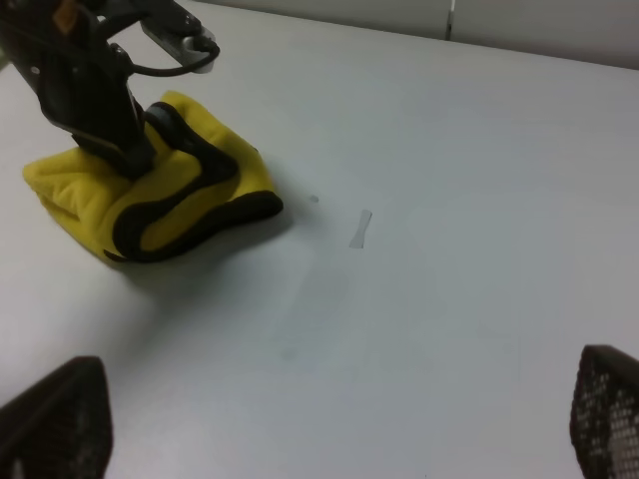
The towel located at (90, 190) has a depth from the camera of 0.42 meters.
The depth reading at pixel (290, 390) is 0.39 meters.
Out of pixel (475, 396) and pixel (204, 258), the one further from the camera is pixel (204, 258).
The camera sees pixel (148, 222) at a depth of 0.43 meters.
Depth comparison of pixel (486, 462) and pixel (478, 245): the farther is pixel (478, 245).
